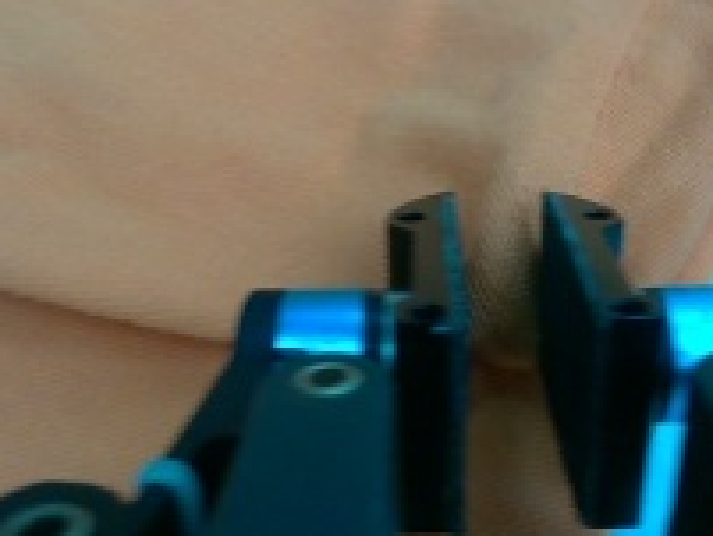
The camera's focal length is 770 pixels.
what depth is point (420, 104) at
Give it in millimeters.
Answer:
127
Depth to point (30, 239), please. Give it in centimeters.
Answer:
11.4
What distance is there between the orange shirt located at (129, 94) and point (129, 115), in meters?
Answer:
0.005
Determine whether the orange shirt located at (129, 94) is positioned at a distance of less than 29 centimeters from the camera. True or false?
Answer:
true
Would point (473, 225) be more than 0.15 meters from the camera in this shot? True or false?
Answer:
false
